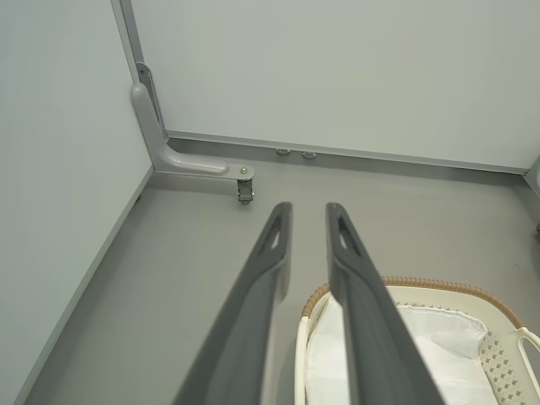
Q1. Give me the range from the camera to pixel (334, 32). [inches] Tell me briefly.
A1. Pixel (334, 32) lies at roughly 21.3 inches from the camera.

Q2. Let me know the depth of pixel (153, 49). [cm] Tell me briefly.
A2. In this image, the depth of pixel (153, 49) is roughly 60.1 centimetres.

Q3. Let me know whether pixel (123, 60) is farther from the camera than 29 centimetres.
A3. yes

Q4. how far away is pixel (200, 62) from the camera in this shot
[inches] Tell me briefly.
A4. The range from the camera to pixel (200, 62) is 24.0 inches.

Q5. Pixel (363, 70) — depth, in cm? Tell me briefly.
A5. From the lens, pixel (363, 70) is about 58.4 centimetres away.

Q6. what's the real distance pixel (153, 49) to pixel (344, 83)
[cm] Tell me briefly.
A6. The segment joining pixel (153, 49) and pixel (344, 83) has a length of 38.7 centimetres.

